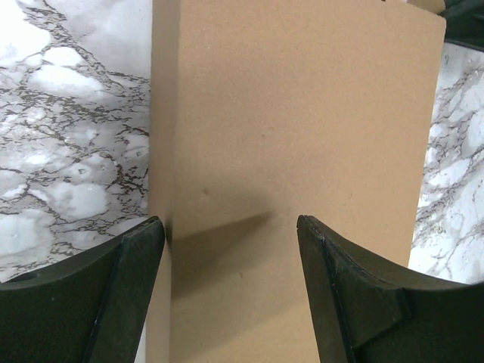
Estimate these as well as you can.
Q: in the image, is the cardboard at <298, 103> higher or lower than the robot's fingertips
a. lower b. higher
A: b
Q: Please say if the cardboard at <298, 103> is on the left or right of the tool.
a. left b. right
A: b
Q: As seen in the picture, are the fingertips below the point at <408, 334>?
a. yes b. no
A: b
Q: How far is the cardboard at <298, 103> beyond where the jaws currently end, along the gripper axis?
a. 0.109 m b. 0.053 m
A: b
